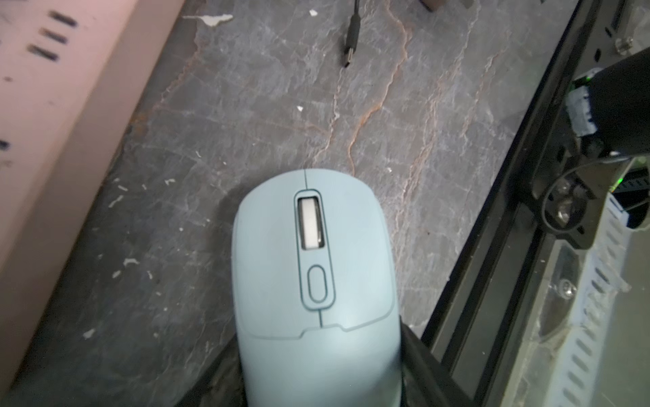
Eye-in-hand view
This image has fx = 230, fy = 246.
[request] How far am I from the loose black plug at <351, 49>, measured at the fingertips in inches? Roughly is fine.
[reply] 6
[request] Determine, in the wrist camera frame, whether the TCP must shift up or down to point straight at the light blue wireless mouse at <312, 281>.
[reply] up
